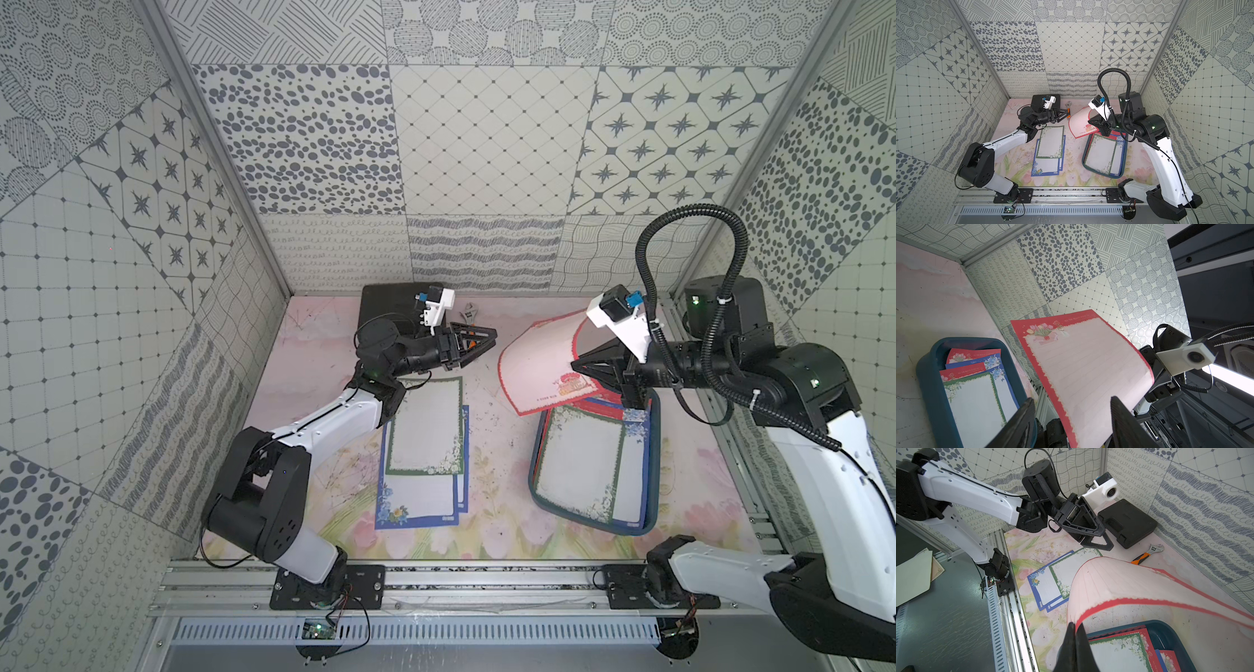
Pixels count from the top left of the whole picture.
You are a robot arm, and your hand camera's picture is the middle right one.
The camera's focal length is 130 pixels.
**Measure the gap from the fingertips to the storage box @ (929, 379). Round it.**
My estimate: 0.32 metres.

